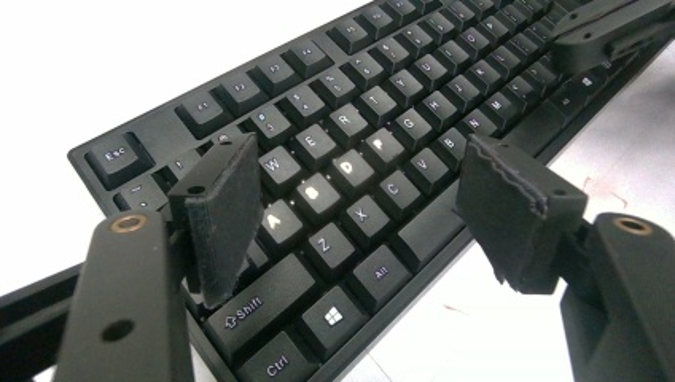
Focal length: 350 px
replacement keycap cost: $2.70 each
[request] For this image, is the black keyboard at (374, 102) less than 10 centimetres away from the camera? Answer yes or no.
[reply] no
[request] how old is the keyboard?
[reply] can't tell from the photo
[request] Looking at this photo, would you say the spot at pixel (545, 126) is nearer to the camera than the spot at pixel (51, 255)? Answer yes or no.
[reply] no
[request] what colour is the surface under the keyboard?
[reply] The surface under it is white.
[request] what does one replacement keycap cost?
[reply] A replacement keycap costs $2.70.
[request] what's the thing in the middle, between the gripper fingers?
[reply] a computer keyboard
